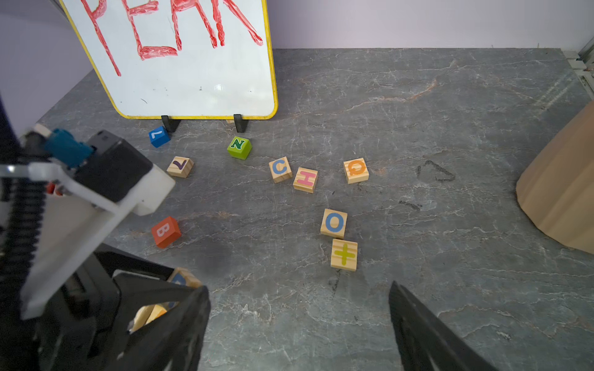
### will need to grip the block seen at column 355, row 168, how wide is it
32 mm

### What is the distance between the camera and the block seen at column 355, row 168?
304 mm

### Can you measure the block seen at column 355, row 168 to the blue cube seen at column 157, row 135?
363 mm

